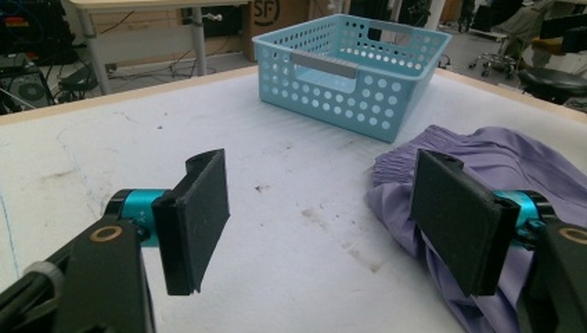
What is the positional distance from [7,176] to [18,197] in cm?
3.6

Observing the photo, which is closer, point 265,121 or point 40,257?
point 40,257

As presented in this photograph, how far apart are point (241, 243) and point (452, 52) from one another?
3768 millimetres

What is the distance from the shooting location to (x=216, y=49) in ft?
8.528

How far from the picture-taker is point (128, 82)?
80.55 inches

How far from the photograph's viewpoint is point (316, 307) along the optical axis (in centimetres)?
18.7

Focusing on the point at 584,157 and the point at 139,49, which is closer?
the point at 584,157

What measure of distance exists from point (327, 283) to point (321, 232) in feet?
0.148

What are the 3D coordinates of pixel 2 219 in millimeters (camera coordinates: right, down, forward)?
(-217, 40, 222)

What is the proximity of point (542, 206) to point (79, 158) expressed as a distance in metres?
0.343

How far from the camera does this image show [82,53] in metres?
2.291

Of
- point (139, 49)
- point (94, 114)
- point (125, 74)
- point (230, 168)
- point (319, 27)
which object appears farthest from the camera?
point (125, 74)

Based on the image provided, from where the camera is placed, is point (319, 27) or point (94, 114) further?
point (319, 27)

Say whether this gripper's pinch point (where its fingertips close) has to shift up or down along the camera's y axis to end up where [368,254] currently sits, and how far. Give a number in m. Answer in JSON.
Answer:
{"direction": "down", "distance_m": 0.058}

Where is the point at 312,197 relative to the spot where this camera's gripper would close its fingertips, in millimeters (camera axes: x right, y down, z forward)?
(7, 20, 156)

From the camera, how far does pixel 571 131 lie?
432 mm

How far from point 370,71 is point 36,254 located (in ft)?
1.050

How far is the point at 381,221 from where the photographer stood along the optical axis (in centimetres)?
24.8

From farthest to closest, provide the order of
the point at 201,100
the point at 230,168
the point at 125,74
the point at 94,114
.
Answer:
1. the point at 125,74
2. the point at 201,100
3. the point at 94,114
4. the point at 230,168

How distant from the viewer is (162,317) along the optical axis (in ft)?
0.573

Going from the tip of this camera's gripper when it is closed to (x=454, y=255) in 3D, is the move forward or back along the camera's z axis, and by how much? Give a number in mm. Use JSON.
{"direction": "back", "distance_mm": 30}

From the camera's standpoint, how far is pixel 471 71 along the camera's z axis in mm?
2795

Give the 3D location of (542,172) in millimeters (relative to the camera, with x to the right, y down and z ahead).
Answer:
(239, 6, 287)

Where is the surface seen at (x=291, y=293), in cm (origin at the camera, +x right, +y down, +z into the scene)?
(-0.2, 8.2, 19.3)

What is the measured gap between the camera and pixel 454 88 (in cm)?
54.1

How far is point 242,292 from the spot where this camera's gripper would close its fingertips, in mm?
114

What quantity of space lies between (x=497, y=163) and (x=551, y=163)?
0.074 metres
